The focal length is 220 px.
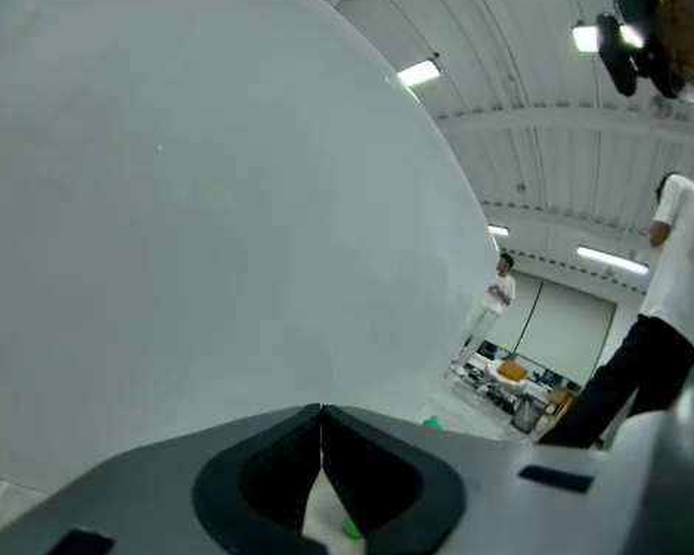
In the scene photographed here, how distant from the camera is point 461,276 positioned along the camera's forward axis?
1.215ft

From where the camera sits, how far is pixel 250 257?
15.3 cm

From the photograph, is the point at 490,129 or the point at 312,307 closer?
the point at 312,307

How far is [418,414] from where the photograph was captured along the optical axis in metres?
0.461

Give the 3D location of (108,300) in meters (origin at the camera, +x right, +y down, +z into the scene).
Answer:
(-0.153, 0.012, 0.097)

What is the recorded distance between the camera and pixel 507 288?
277.7 centimetres

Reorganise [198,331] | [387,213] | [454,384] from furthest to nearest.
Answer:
[454,384] > [387,213] > [198,331]

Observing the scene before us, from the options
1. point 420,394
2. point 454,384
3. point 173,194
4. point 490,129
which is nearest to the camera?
point 173,194

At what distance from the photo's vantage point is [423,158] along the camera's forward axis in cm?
23.7

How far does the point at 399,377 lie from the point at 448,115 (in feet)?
11.126

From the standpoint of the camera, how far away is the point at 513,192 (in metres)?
3.214

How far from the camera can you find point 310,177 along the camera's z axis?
6.54 inches

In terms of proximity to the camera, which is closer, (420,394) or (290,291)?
(290,291)

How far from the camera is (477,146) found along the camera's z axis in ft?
9.101

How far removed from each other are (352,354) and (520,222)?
184.98 inches

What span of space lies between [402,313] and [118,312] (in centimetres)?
29.1

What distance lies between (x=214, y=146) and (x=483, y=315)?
3.404 meters

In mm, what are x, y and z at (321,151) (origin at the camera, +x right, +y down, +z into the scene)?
(-18, -100, 165)

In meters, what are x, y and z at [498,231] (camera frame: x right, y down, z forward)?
(2.894, -0.916, 3.927)

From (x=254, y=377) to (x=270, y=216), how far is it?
0.141 meters

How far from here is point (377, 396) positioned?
0.315 metres

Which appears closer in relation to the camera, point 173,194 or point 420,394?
point 173,194

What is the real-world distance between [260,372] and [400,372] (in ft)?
0.770
